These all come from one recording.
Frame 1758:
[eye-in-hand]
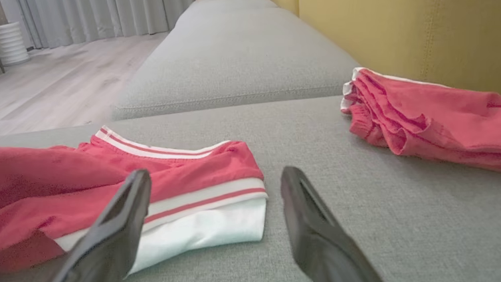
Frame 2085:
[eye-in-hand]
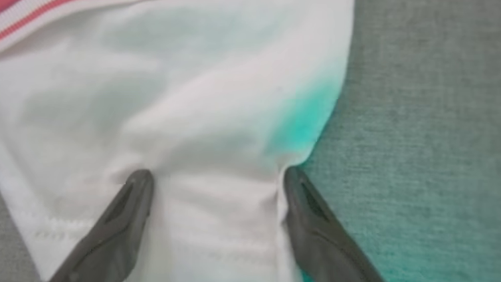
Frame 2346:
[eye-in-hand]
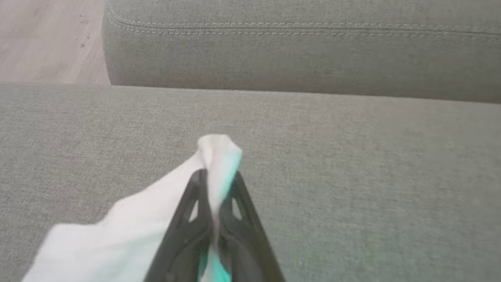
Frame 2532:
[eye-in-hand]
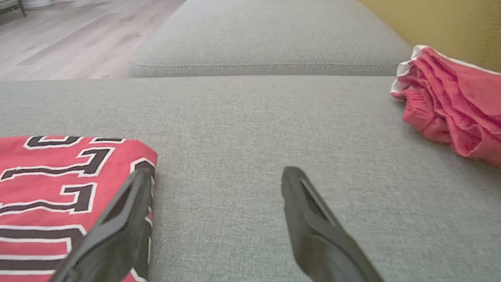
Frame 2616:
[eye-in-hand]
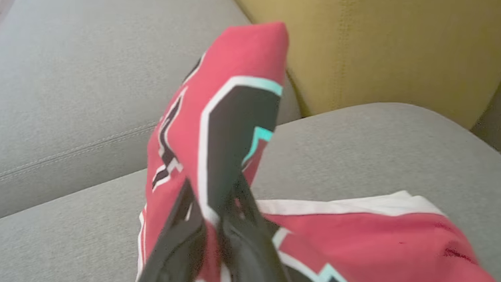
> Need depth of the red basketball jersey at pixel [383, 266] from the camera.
20.1 cm.
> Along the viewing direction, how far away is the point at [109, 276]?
24.3 cm.
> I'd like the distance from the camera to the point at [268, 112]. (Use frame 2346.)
22.4 cm.
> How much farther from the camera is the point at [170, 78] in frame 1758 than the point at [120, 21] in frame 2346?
33.0 cm.
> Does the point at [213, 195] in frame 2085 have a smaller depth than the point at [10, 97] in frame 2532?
Yep.
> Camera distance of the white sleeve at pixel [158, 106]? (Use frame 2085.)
9.8 cm.
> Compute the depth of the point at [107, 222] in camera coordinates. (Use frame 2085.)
7.9 cm.
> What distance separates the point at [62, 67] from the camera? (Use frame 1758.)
257.0 cm.
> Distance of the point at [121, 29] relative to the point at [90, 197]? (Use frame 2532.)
224.4 cm.
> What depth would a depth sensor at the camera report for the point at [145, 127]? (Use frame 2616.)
42.9 cm.
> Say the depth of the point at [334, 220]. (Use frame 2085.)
8.3 cm.
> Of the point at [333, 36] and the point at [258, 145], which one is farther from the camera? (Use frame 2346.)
The point at [333, 36].
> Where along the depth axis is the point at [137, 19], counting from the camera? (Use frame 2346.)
34.4 cm.
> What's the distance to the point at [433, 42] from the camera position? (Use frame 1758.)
58.1 cm.
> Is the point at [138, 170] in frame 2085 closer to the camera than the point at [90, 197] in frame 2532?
Yep.
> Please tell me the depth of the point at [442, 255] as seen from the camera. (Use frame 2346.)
15.7 cm.
